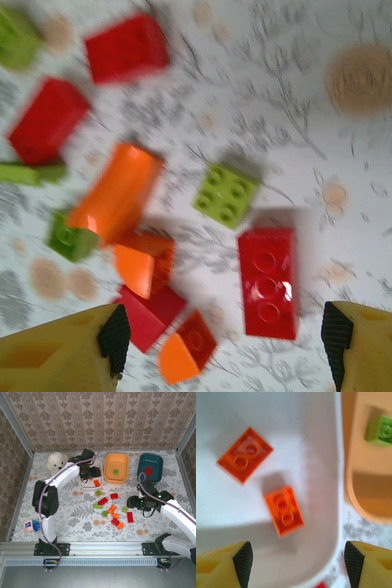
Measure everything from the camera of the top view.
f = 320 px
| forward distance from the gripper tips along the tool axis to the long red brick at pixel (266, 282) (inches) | 3.1 |
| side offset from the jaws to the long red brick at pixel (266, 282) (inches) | right 1.0 |
